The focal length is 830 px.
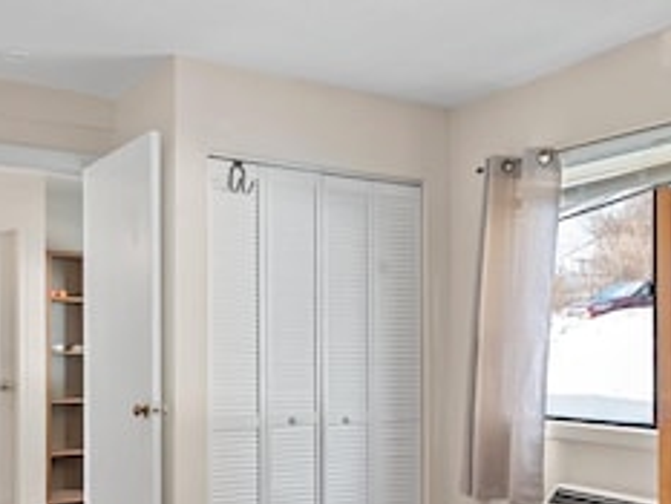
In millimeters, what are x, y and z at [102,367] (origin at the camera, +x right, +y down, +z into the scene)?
(-1069, 535, 3726)

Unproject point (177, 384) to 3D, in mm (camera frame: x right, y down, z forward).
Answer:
(-662, 559, 3395)

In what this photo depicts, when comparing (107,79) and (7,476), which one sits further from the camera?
(7,476)

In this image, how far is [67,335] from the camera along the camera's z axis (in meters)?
6.12

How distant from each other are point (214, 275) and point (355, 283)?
73 cm

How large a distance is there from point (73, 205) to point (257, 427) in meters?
3.29

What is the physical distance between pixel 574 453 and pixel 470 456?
0.45 metres

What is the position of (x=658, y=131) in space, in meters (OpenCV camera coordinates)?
(1.24, -0.45, 3.32)

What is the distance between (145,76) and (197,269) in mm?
932

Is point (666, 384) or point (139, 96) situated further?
point (139, 96)

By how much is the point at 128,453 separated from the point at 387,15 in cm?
203

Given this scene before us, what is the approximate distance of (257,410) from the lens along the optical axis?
3.60m

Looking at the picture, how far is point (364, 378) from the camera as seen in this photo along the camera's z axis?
12.9ft

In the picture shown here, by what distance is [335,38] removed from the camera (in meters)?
3.36

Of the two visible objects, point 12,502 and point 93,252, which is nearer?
point 93,252

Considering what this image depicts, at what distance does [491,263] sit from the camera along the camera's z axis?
375cm

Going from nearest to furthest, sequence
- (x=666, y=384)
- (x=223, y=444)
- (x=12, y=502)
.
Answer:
1. (x=666, y=384)
2. (x=223, y=444)
3. (x=12, y=502)

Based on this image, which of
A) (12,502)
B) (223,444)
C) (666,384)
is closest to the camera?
(666,384)

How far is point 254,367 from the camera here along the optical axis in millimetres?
3611

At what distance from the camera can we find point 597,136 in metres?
3.53

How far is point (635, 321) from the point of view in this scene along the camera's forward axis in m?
3.46

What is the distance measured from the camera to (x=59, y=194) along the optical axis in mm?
6121

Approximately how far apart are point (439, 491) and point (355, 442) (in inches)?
22.8
